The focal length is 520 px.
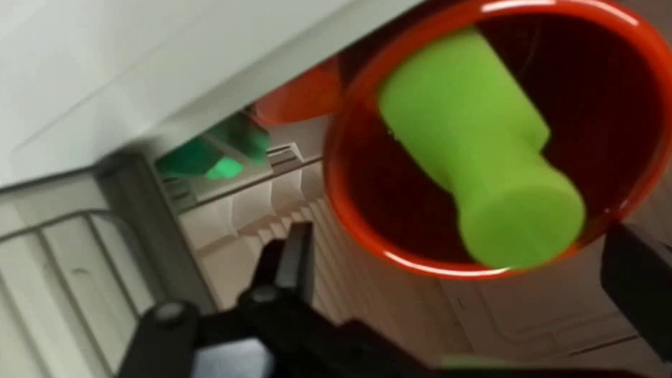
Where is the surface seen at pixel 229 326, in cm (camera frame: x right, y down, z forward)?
(-2.2, 2.9, 11.2)

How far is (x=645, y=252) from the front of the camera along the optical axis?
137mm

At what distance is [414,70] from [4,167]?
0.12 metres

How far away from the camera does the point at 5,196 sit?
0.365 ft

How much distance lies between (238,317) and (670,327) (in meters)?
0.10

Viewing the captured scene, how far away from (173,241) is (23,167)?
1.99 inches

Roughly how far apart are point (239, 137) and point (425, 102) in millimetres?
76

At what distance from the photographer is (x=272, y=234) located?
0.851ft

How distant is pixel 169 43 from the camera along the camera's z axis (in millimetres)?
123

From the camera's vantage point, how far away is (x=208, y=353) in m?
0.11

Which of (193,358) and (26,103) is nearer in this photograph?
(193,358)

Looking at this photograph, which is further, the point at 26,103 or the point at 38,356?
the point at 26,103

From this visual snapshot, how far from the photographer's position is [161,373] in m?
0.09

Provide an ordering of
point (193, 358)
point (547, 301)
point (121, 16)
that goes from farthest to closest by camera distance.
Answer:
point (547, 301) > point (121, 16) > point (193, 358)

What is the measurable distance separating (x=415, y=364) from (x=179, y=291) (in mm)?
67

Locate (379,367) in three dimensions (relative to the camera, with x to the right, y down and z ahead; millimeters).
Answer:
(7, 29, 86)

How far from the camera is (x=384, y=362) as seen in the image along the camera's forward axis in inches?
3.43

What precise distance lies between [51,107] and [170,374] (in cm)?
8.3

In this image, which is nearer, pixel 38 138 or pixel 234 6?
pixel 234 6

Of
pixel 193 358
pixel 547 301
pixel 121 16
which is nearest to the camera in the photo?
pixel 193 358

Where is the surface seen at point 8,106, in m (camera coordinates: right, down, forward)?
(-0.086, -0.022, 0.142)

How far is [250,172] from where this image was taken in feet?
0.80

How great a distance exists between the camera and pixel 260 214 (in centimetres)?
25.3
